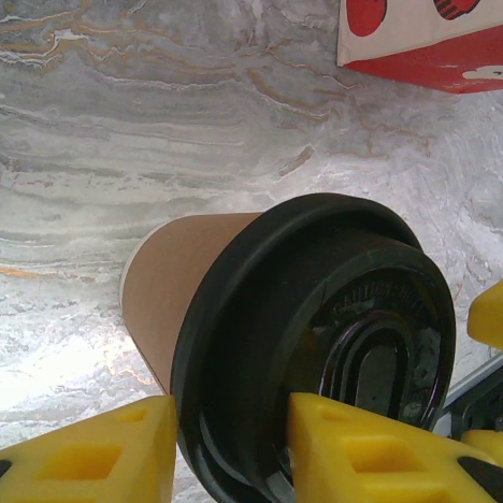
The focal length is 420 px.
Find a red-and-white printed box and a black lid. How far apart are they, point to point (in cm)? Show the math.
Red-and-white printed box: at (448, 45), depth: about 16.9 cm
Black lid: at (324, 301), depth: about 8.8 cm
Difference across the image: about 11.8 cm
Depth difference = 16.9 - 8.8 = 8.1 cm
Total distance = sqrt(difference across the image^2 + depth difference^2) = sqrt(11.8^2 + 8.1^2) = 14.3 cm
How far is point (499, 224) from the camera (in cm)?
32.0
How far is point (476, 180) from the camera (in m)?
0.295
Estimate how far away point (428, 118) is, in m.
0.257
